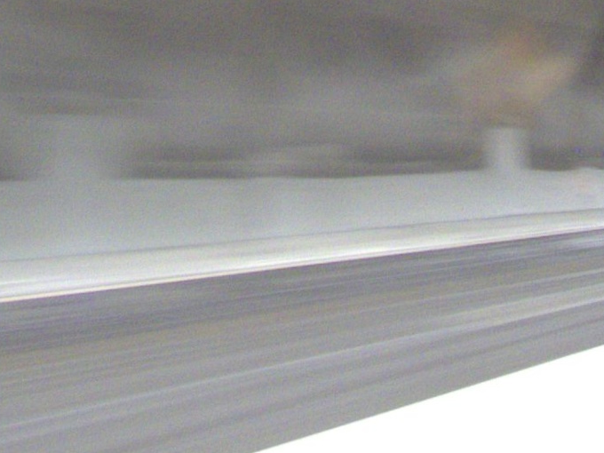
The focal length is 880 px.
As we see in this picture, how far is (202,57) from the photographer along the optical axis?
39.2 ft

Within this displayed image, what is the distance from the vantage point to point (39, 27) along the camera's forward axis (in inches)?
393

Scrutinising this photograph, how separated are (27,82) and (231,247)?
3.30 m

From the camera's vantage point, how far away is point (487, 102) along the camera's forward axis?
17.2m

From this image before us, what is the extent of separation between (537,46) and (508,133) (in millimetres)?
1831

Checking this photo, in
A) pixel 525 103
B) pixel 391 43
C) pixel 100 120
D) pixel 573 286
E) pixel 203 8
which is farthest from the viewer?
pixel 525 103

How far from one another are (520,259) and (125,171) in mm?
5208

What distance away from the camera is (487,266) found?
11.0 m

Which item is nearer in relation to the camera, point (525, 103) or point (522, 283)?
point (522, 283)

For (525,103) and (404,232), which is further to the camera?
(525,103)

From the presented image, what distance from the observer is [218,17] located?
469 inches

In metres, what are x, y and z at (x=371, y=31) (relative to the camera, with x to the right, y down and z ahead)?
(1.11, -3.05, 14.29)

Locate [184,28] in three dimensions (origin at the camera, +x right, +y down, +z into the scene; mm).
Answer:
(-1581, -2545, 11579)

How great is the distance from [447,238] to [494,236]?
1263 mm

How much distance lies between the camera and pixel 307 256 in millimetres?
11466

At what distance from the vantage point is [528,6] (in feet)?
55.9

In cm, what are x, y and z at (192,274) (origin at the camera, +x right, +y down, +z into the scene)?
(-125, 52, 995)

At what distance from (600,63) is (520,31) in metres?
3.56

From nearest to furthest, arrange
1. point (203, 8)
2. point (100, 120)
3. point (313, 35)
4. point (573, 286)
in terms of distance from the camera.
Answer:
1. point (573, 286)
2. point (100, 120)
3. point (203, 8)
4. point (313, 35)

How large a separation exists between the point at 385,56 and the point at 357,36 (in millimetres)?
855

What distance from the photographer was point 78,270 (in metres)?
9.38

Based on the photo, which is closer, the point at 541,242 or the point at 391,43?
the point at 541,242

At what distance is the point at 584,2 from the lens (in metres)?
18.2
